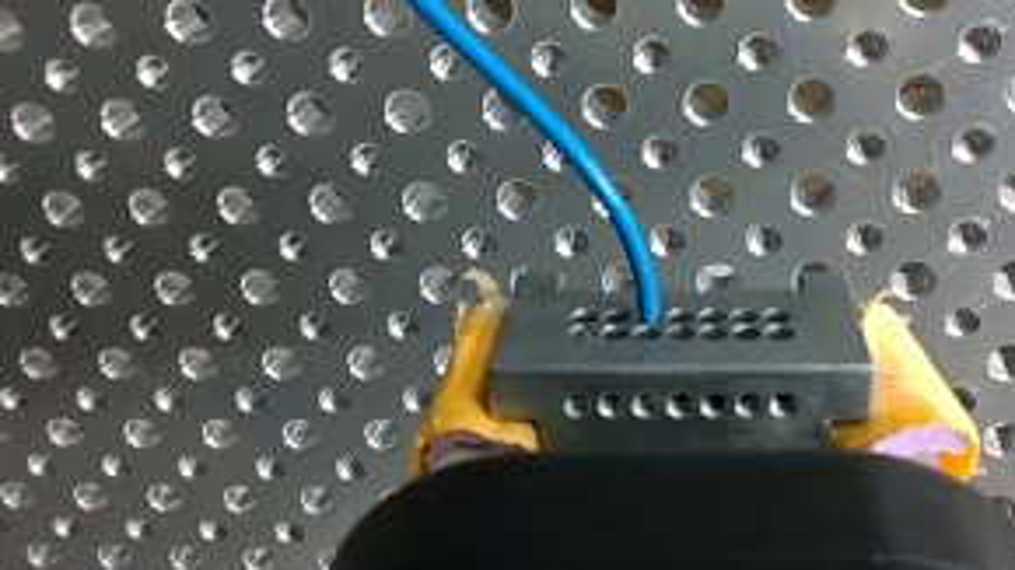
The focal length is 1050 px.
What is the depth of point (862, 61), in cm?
19.9
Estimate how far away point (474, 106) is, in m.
0.21
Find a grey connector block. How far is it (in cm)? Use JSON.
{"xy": [733, 379], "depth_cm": 11.0}
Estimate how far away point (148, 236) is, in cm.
23.0
